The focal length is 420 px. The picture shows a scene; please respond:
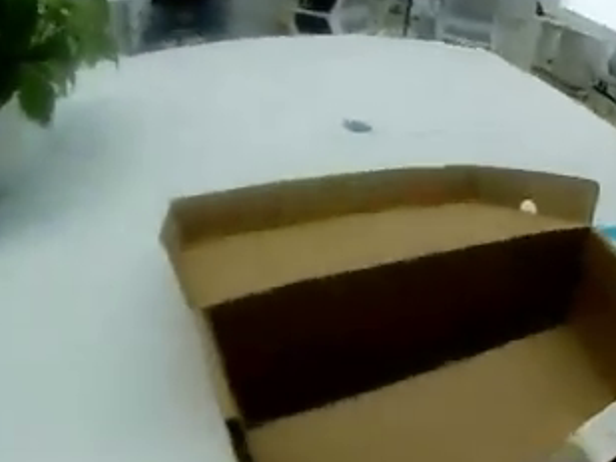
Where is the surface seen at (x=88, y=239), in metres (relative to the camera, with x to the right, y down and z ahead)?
(-0.211, -0.001, 0.370)

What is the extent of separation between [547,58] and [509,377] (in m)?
4.969

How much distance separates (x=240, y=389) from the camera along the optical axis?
0.231 meters

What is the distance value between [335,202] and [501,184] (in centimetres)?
16.3

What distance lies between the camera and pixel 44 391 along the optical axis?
0.241 metres

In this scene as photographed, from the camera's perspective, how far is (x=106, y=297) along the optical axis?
312 mm

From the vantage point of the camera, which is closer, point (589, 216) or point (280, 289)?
point (280, 289)

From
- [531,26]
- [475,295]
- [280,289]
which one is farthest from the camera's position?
[531,26]

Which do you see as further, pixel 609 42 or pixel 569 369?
pixel 609 42

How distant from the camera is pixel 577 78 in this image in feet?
12.659

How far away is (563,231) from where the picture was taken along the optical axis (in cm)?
26.8

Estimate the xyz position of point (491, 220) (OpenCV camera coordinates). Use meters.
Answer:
(0.143, -0.013, 0.312)

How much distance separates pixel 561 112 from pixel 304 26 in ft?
7.269

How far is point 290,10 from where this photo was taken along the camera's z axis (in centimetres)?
272.8

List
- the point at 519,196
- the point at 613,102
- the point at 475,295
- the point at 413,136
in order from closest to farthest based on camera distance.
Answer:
1. the point at 475,295
2. the point at 519,196
3. the point at 413,136
4. the point at 613,102

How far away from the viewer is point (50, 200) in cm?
42.9

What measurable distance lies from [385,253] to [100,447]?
0.212 m

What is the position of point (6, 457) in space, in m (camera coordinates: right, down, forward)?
(-0.208, 0.135, 0.199)

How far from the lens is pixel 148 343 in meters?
0.279

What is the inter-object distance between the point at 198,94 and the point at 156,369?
1.705ft

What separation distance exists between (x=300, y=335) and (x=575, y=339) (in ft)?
0.763

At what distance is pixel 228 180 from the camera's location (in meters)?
0.448

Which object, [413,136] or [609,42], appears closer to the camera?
[413,136]
